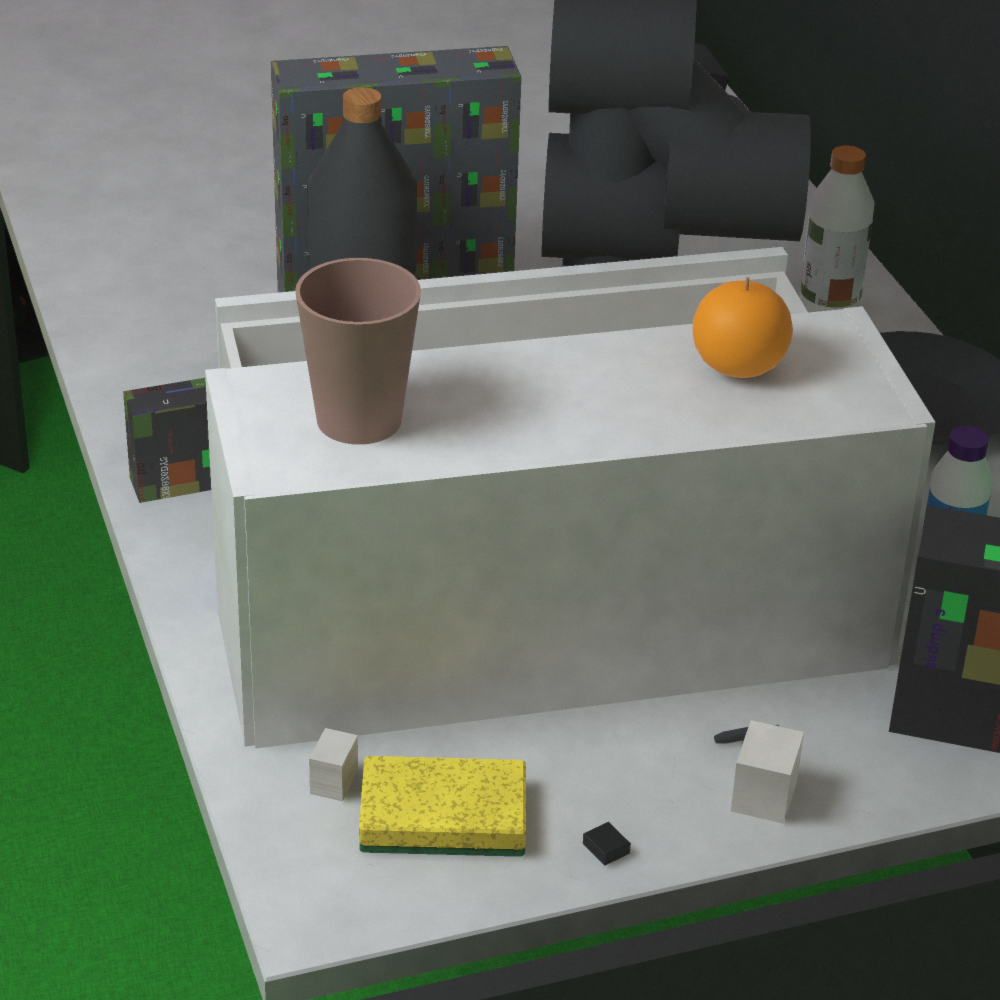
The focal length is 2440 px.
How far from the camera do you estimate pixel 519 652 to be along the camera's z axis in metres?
1.77

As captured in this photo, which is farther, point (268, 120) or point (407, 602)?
point (268, 120)

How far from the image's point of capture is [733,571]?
1770 mm

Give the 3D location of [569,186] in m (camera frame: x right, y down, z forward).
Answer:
(0.056, -0.255, 1.985)

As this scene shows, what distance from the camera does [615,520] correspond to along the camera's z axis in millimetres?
1717

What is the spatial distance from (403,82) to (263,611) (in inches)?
20.67

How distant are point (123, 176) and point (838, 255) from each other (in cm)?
72.3

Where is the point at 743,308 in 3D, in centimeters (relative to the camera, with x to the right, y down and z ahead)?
(17.2, -13.6, 173.0)

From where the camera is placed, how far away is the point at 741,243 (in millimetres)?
2365

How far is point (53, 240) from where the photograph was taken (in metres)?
2.33

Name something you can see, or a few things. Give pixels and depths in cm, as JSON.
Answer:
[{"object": "sponge", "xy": [443, 806], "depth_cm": 169.3}, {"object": "block", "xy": [606, 843], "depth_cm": 168.8}]

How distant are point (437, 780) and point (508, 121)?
609mm

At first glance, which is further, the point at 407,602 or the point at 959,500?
the point at 959,500

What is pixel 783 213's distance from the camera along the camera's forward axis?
1960 mm

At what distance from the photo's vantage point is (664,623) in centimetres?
178.5

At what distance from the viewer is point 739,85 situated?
303.6 cm

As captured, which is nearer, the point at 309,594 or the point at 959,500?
the point at 309,594

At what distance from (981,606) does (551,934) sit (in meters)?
0.38
